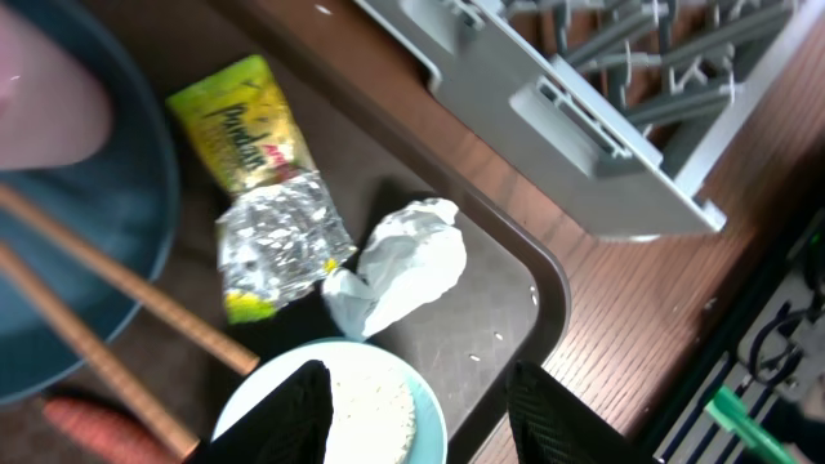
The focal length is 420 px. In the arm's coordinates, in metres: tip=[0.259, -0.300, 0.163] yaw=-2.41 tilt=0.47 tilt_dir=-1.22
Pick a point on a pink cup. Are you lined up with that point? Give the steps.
Pink cup: pixel (56, 111)
Where the gripper would land: (367, 288)
Error right in the picture ~ -0.130 m
Error up in the picture ~ 0.080 m
Picture right, in the arm's axes = (cos(yaw), sin(yaw)) = (cos(-2.41), sin(-2.41)) = (-0.744, -0.668)
Picture up, in the arm's axes = (-sin(yaw), cos(yaw)) = (0.668, -0.744)
Move = error right * picture right + error up * picture up = -0.130 * (-0.744, -0.668) + 0.080 * (0.668, -0.744) = (0.150, 0.027) m
Target = tip + move = (0.259, -0.300) + (0.150, 0.027) = (0.409, -0.273) m
Length of the move = sqrt(0.150**2 + 0.027**2) = 0.152 m
Lined up (within 0.02 m)? 0.152 >= 0.02, so no
